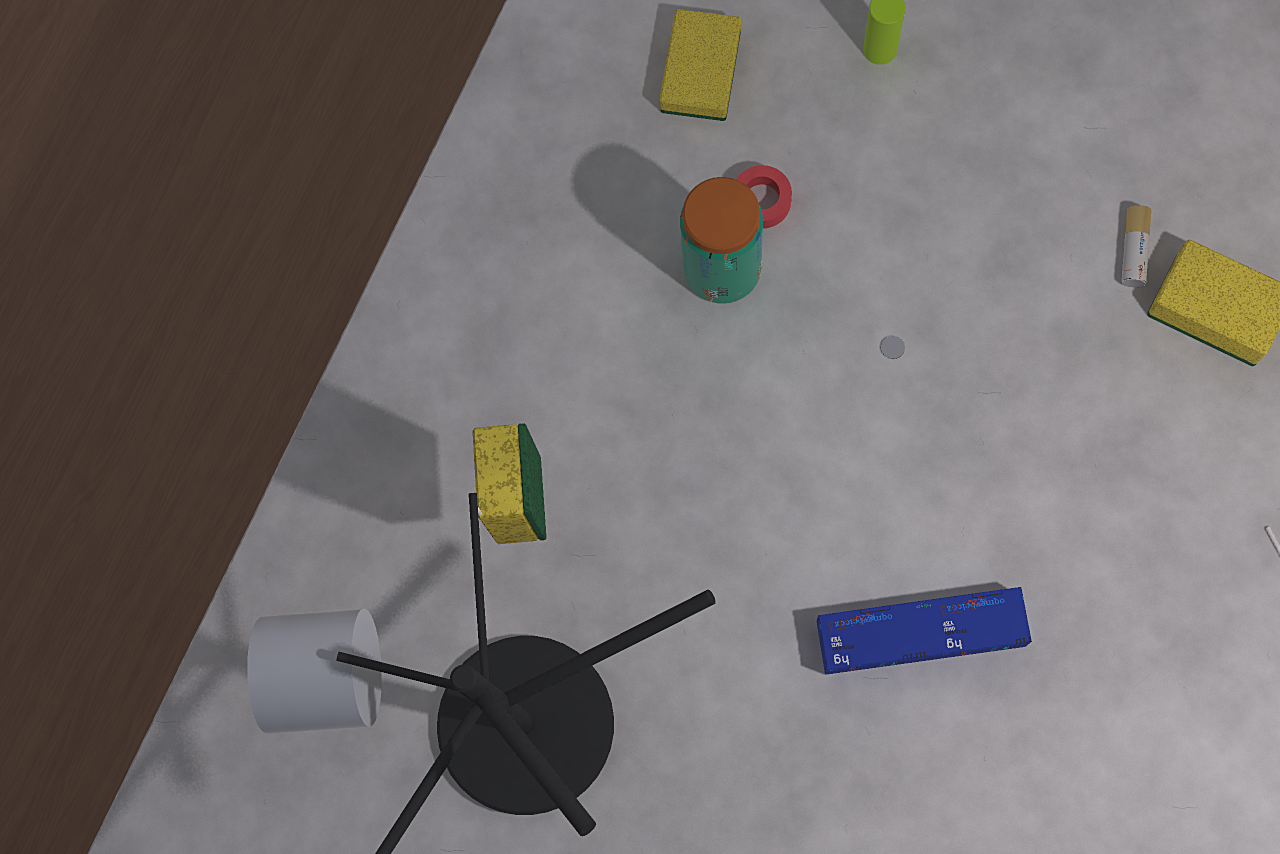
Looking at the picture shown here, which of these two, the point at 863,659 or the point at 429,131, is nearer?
the point at 863,659

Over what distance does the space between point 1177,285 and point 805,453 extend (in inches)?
13.78

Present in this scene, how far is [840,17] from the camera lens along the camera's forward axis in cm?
162.0

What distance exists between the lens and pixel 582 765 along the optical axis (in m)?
1.45

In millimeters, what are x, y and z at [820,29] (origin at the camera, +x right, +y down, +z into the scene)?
(168, -370, 1618)

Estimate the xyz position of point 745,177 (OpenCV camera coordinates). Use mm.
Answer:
(95, -224, 1564)

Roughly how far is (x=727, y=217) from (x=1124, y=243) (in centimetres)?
37.3

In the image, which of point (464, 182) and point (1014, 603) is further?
point (464, 182)

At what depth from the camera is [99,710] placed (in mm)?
2201

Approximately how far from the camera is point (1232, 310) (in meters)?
1.49

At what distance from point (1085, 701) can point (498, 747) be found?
491 mm

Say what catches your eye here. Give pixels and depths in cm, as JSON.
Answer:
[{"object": "coin", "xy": [892, 347], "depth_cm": 153.5}]

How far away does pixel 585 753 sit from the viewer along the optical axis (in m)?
1.45

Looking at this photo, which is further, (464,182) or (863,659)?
(464,182)

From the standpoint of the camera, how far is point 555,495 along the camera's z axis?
1.52 meters

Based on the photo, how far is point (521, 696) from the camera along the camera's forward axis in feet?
4.21

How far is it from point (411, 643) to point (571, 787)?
18.7cm

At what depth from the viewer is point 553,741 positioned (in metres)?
1.45
